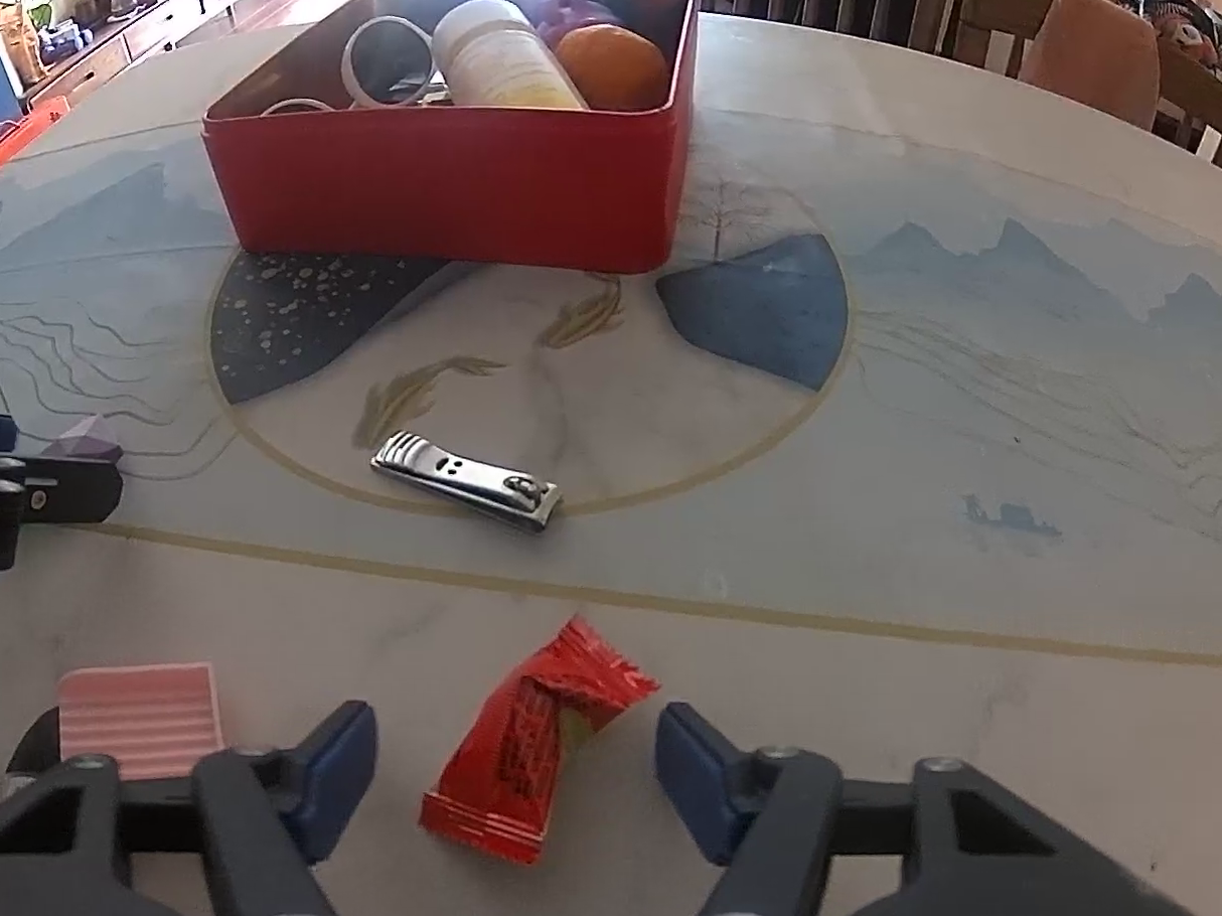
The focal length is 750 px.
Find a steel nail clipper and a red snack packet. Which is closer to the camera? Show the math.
Steel nail clipper: pixel (466, 482), depth ≈ 20.1 cm
Red snack packet: pixel (537, 754), depth ≈ 14.2 cm
Compare the depths: 14.2 < 20.1
Closer to the camera: red snack packet
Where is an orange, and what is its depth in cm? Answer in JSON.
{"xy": [612, 64], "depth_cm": 26.1}
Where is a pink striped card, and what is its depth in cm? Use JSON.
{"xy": [139, 719], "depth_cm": 16.0}
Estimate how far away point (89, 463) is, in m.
0.199
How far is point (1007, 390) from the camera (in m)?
0.220
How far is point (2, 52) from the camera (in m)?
1.508
